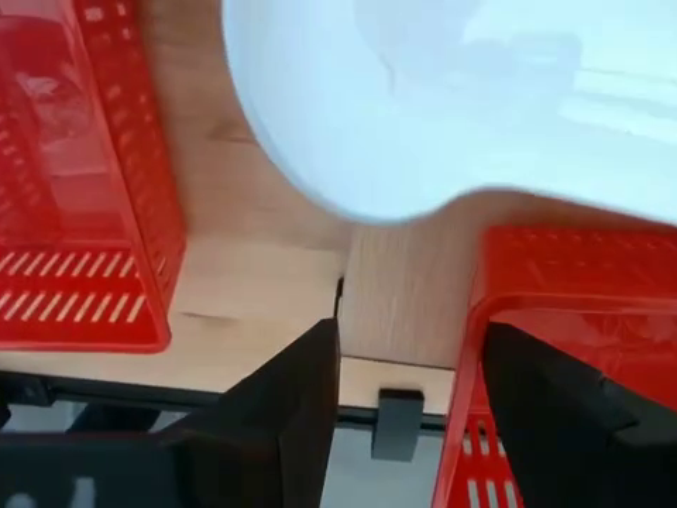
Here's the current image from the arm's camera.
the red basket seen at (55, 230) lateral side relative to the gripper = left
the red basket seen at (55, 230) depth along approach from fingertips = 10 cm
